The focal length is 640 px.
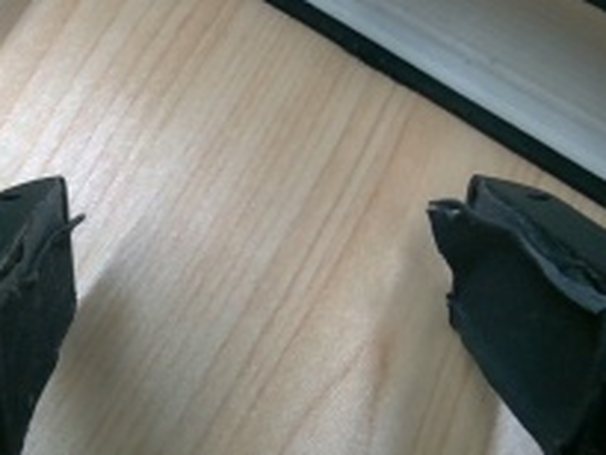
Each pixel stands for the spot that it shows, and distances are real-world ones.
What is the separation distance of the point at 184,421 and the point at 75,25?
3.24 inches

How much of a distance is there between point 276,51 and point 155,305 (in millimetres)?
57

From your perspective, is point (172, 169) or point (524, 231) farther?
point (172, 169)

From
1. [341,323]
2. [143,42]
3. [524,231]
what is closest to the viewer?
[524,231]

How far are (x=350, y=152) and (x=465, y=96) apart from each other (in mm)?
24

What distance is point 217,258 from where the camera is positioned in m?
0.108

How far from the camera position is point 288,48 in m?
0.128

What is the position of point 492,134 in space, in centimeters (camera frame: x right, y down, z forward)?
(3.4, -1.7, 12.3)

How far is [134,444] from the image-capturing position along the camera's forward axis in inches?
3.69

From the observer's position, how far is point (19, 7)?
127 millimetres

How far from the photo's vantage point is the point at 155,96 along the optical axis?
4.75 inches

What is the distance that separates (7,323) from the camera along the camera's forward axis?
0.220ft

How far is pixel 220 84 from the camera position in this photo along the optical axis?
12.3cm

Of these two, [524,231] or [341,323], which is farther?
[341,323]

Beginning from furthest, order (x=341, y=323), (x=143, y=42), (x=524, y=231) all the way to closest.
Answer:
(x=143, y=42), (x=341, y=323), (x=524, y=231)

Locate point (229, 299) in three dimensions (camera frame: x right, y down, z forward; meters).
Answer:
(-0.012, 0.012, 0.105)

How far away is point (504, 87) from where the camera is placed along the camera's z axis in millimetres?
119

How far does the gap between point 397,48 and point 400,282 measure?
4.6 cm

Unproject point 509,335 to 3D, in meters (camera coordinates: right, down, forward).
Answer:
(0.026, 0.014, 0.087)

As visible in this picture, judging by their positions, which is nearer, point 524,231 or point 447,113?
point 524,231

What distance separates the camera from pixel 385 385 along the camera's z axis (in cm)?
10.2

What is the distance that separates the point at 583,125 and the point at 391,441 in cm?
6.2

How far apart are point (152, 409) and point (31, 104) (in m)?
0.063
